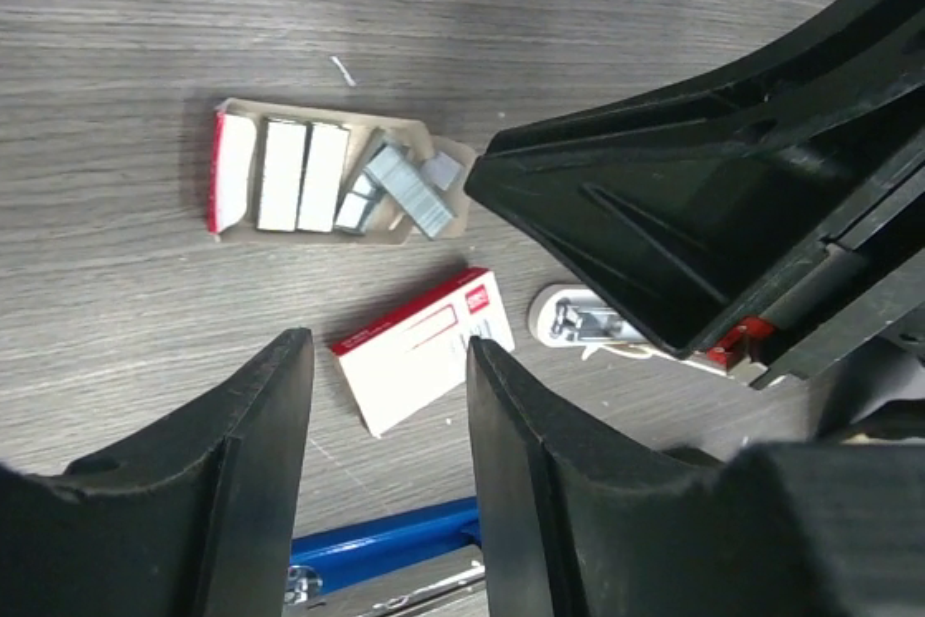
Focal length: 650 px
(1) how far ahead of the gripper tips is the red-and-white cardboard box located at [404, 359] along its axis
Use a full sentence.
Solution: Depth-wise, along the approach, the red-and-white cardboard box located at [404, 359] lies in front of the fingers by 0.045 meters.
